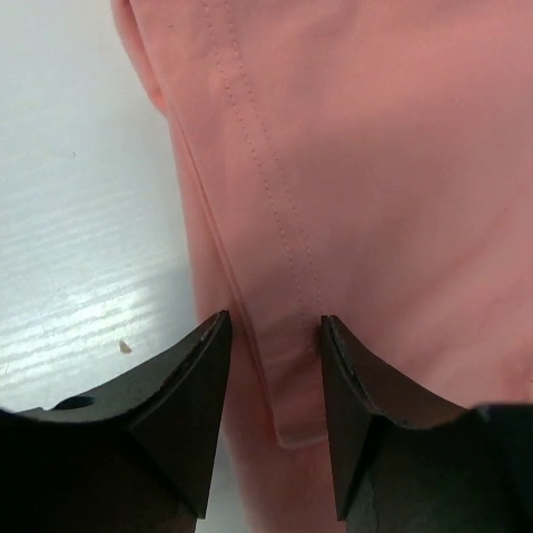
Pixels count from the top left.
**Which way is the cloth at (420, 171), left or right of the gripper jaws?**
Right.

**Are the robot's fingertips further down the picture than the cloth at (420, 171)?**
Yep.

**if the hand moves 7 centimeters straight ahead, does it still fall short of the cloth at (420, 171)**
Nope.

